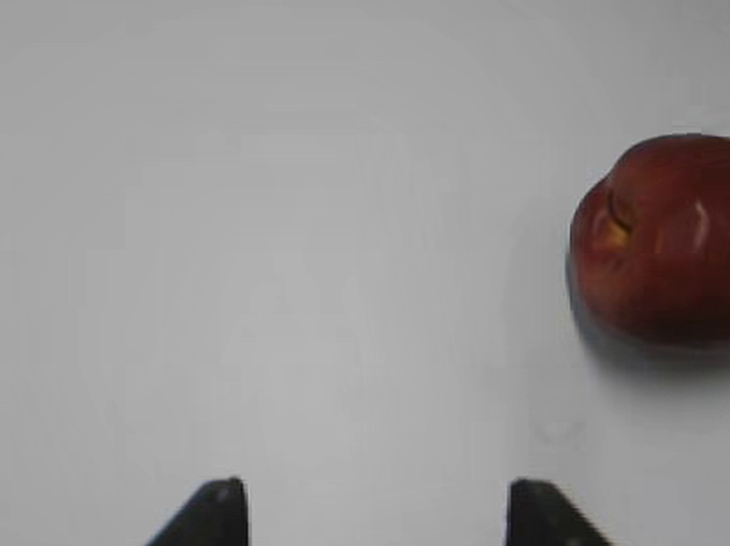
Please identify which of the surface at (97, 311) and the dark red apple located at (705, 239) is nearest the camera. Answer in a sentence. In this photo, of the surface at (97, 311) and the dark red apple located at (705, 239), the one closer to the camera is the dark red apple located at (705, 239).
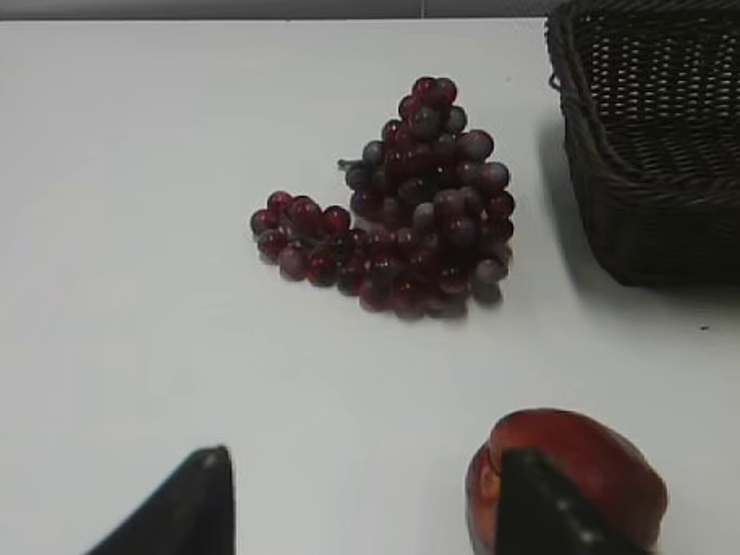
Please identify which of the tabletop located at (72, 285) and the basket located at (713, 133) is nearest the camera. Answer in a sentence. In this photo, of the tabletop located at (72, 285) and the basket located at (713, 133), the one closer to the camera is the tabletop.
